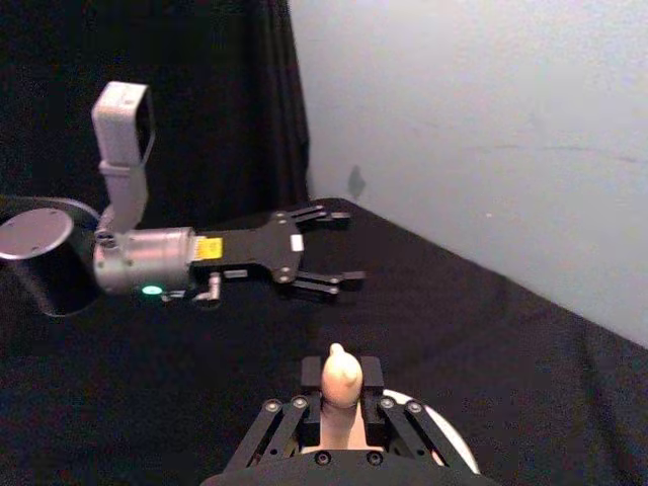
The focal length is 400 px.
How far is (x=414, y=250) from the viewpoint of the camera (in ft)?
2.010

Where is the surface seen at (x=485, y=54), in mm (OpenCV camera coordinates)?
(192, -222, 464)

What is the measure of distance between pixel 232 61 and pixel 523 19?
640 millimetres

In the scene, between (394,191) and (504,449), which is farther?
(394,191)

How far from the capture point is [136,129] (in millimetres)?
244

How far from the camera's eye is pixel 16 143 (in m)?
0.732

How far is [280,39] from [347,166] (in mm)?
323

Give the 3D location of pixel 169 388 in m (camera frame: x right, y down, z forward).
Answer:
(-0.145, 0.138, 0.379)

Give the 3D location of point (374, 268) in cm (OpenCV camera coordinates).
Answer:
(7.5, 3.7, 57.5)

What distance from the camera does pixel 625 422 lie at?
0.310m

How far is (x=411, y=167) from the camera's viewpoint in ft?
2.107

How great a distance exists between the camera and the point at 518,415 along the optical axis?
324 mm

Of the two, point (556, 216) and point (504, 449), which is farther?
point (556, 216)

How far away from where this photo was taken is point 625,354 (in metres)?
0.374

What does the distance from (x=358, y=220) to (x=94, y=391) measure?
50.6cm

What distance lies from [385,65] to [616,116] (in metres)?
0.358

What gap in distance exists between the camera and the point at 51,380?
39.1 centimetres

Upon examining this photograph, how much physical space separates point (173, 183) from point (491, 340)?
29.36 inches

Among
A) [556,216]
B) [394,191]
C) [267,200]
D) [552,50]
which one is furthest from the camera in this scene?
[267,200]

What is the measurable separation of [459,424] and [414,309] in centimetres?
16.6

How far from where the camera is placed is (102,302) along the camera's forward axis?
0.531 metres

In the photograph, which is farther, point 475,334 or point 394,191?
point 394,191

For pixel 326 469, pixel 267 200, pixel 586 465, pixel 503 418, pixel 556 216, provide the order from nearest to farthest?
1. pixel 326 469
2. pixel 586 465
3. pixel 503 418
4. pixel 556 216
5. pixel 267 200
